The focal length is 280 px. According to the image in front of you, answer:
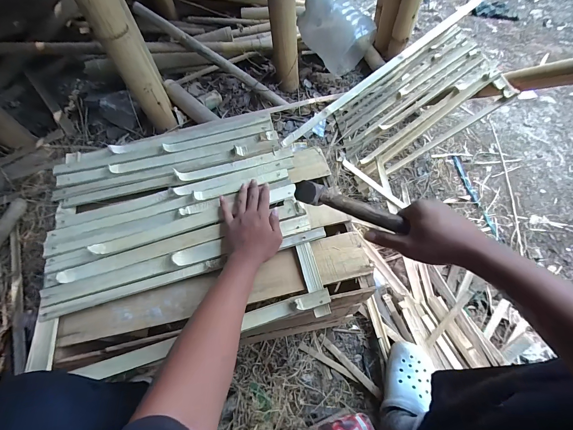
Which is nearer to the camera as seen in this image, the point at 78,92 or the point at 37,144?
the point at 37,144

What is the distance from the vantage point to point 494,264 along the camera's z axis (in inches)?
12.09

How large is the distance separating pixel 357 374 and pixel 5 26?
171.1 centimetres

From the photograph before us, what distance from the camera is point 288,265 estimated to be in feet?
1.756

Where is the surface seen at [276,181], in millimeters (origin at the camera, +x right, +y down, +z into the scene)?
(-21, -71, 593)

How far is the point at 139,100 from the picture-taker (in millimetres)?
965

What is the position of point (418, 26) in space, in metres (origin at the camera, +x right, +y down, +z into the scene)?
(0.752, -1.074, 1.576)

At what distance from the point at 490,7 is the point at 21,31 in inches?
91.06

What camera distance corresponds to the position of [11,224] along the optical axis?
0.899 meters

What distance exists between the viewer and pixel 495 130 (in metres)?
1.157

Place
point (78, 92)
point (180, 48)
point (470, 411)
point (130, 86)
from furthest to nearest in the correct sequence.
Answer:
1. point (78, 92)
2. point (180, 48)
3. point (130, 86)
4. point (470, 411)

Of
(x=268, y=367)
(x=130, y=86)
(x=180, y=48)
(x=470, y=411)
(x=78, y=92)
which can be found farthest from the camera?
(x=78, y=92)

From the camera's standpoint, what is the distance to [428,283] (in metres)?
0.815

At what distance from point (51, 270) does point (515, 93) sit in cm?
108.8

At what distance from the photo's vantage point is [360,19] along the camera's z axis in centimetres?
106.5

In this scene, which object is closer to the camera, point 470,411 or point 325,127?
point 470,411

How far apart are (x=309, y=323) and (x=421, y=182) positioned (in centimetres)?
67.3

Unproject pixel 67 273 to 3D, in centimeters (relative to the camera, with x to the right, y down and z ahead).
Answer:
(-39.9, 10.6, 50.4)

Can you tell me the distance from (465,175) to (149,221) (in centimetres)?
108.6

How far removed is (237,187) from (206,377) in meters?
0.368

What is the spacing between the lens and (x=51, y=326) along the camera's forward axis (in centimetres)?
46.7

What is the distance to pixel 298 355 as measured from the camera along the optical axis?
0.761 metres

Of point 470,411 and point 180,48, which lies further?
point 180,48
